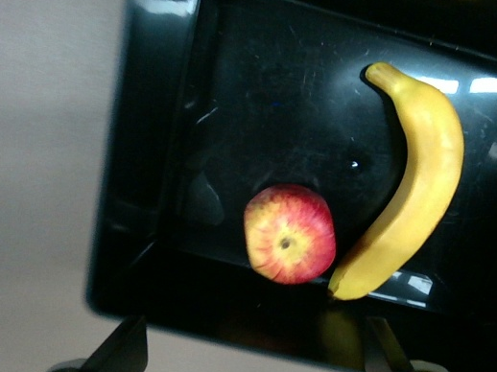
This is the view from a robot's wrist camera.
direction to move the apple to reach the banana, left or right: right
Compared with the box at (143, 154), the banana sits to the right in the photo.
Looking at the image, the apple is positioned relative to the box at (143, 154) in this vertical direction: down.
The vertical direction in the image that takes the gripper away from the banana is down.
